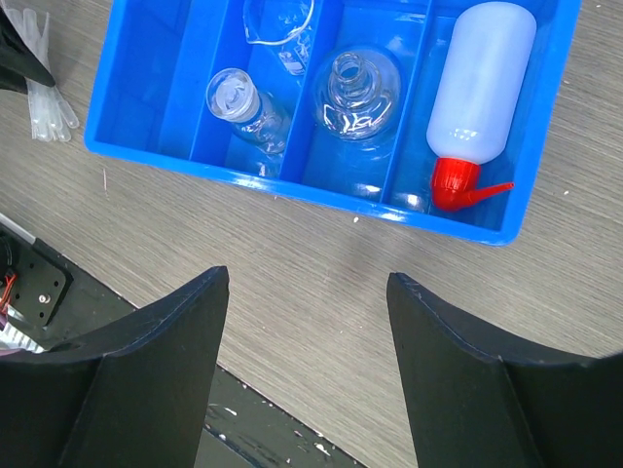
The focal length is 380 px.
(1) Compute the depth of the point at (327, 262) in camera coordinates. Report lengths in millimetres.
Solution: 354 mm.
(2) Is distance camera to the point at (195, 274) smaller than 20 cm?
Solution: No.
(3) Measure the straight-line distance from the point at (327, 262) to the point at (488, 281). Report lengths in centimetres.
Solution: 13.9 cm.
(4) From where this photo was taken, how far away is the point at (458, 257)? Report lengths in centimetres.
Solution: 32.6 cm.
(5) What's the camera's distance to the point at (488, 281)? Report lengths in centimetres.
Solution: 32.0 cm.
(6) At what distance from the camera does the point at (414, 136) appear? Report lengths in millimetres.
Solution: 337 mm.
